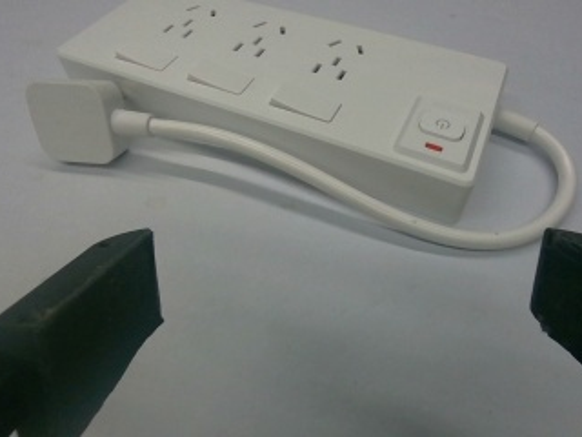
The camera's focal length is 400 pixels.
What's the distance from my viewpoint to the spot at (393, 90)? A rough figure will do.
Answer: The photo places the spot at (393, 90) at a depth of 0.18 m.
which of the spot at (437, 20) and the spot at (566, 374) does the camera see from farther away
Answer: Between the spot at (437, 20) and the spot at (566, 374), the more distant from the lens is the spot at (437, 20).
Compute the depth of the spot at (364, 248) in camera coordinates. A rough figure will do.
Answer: Looking through the camera, the spot at (364, 248) is about 0.16 m away.
